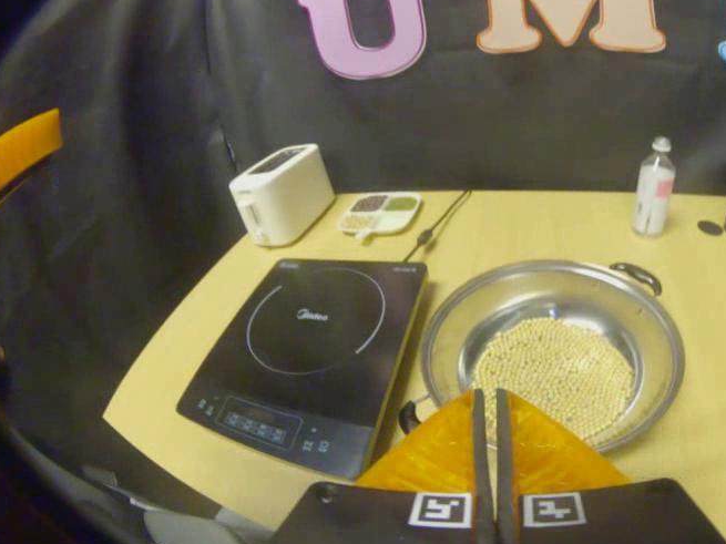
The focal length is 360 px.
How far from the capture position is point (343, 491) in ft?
0.250

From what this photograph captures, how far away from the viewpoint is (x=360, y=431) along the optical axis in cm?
31.3

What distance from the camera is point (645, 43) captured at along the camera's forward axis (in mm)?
344

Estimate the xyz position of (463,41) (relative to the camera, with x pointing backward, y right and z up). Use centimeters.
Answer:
(-50.2, 14.4, 47.3)

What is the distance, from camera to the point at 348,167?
81.9cm

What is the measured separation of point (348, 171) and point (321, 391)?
0.615 metres

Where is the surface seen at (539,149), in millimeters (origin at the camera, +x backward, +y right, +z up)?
(-604, 337, 281)

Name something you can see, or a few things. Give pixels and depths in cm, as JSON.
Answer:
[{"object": "black induction cooktop", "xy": [306, 344], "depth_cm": 43.3}, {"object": "bottle", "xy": [654, 187], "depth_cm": 40.6}, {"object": "white toaster", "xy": [280, 192], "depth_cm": 67.5}, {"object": "wide steel pot", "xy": [652, 344], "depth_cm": 28.5}]

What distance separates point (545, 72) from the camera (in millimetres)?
482

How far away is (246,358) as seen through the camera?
0.430 m

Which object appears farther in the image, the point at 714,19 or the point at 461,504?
the point at 714,19

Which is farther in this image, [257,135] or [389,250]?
[257,135]

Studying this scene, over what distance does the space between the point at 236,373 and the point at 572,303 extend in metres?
0.431

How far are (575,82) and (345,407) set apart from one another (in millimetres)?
679

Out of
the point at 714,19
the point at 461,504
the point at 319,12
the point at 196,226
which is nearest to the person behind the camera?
the point at 461,504

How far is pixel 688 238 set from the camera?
426 mm

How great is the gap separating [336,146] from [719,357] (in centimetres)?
85.5

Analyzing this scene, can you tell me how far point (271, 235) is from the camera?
0.727 metres
